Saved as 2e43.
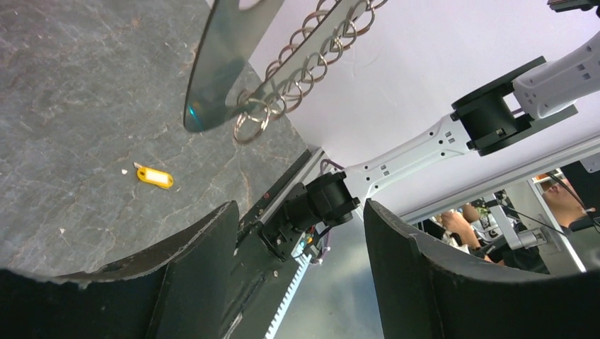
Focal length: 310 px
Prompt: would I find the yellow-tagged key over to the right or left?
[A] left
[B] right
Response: A

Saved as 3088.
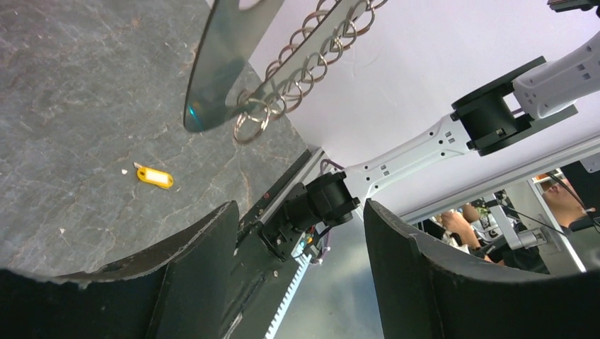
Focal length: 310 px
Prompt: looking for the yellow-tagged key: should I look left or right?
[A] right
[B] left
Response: B

